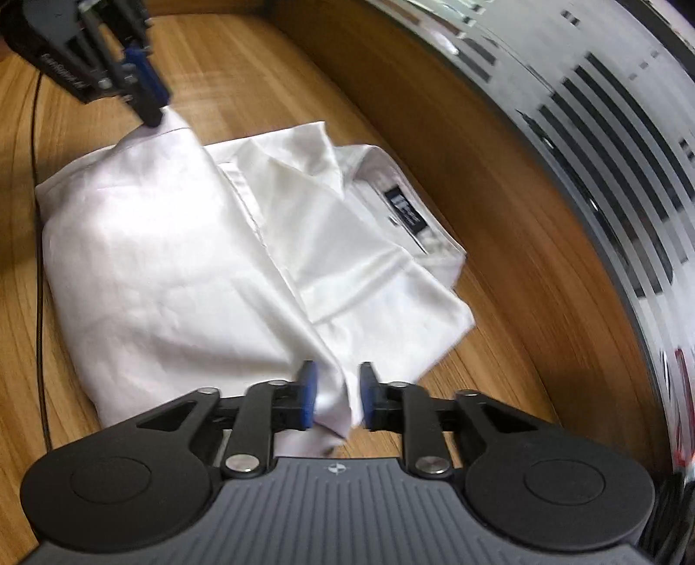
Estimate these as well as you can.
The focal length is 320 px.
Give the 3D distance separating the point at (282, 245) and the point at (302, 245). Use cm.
1.4 centimeters
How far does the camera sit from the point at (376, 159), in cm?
28.8 centimeters
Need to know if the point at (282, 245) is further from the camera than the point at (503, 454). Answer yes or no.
yes
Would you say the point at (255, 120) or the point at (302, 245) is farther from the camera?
the point at (255, 120)
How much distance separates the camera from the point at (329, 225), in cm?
23.8 centimeters
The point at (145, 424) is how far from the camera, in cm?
6.5 centimeters
